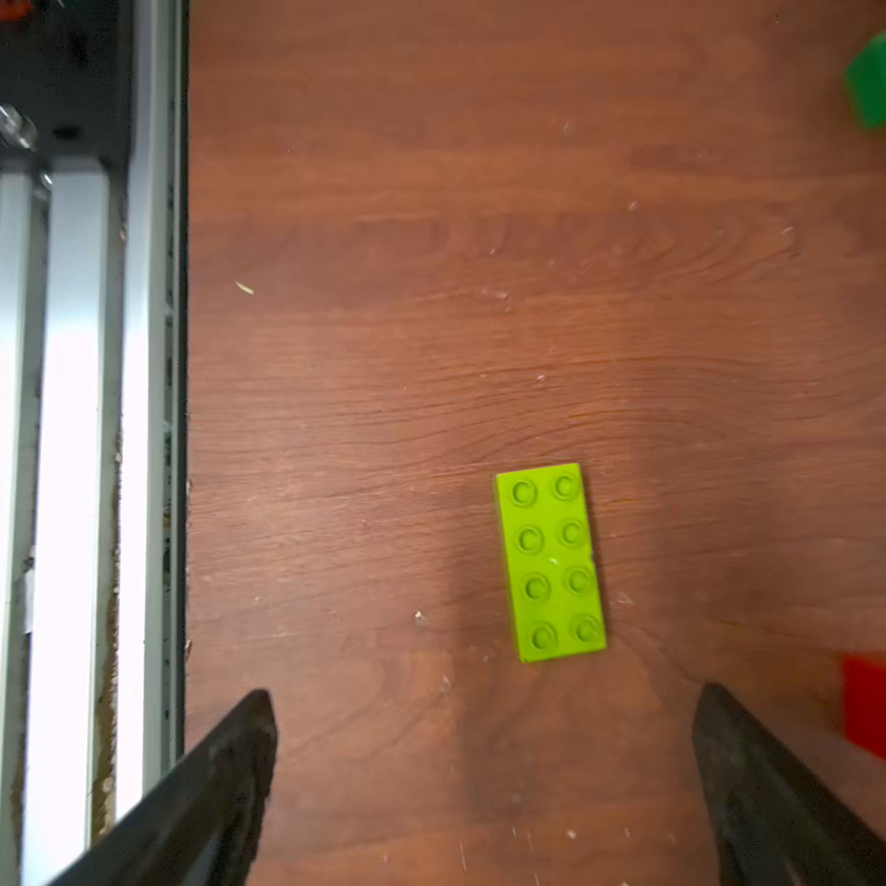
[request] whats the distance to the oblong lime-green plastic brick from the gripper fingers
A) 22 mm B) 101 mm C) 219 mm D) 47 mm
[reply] B) 101 mm
